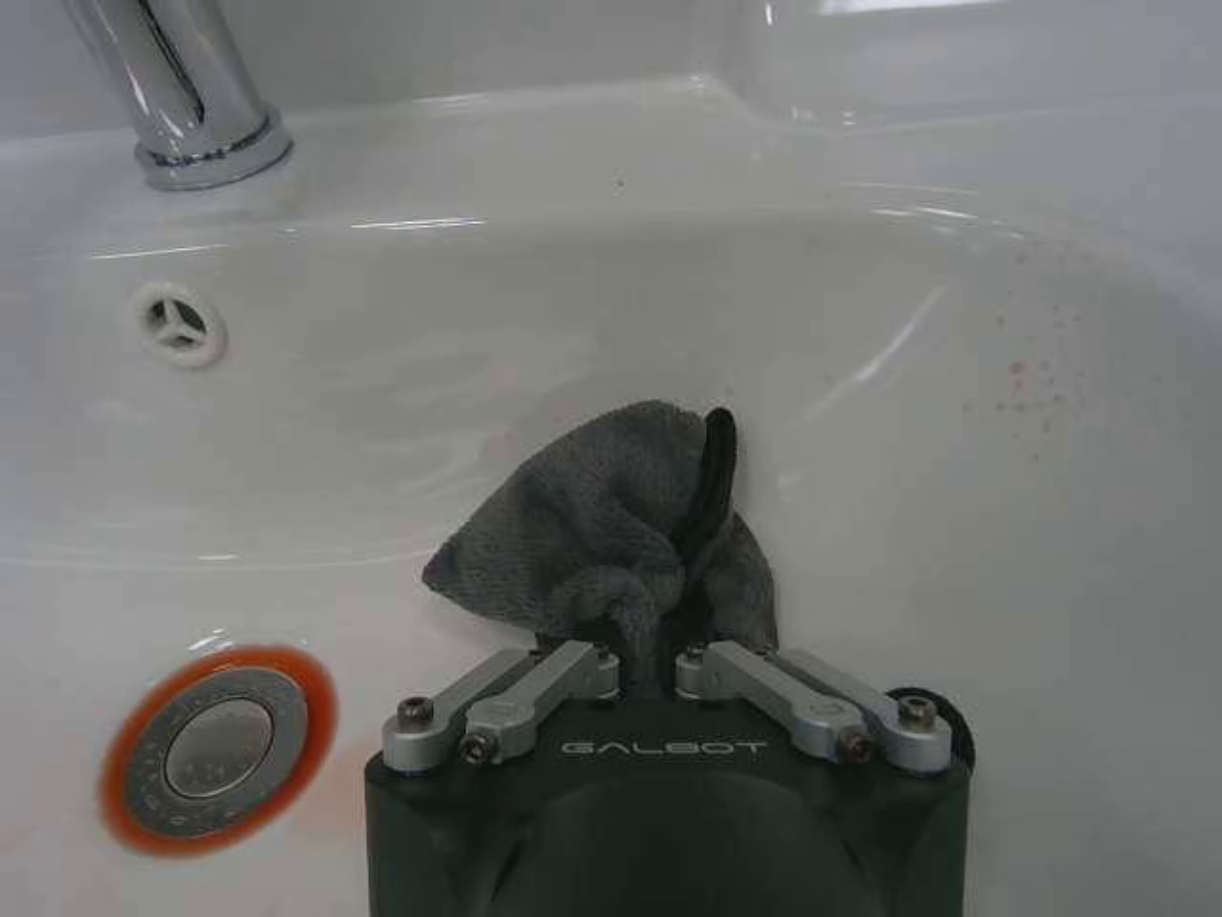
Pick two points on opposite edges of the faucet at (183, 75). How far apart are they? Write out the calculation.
Actual span ≈ 3.9 cm
Edge pixels: (124, 105), (238, 49)
Apparent span = √((238 − 124)² + (105 − 49)²) = 127 px
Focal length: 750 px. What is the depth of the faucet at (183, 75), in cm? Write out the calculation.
Depth = focal length × actual span / apparent span = 750 × 3.9 / 127 = 23.0 cm
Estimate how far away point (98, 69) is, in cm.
23.0
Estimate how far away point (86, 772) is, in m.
0.24
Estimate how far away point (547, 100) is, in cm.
25.4
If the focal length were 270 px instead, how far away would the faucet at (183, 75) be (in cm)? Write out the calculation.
Depth = focal length × actual span / apparent span = 270 × 3.9 / 127 = 8.3 cm
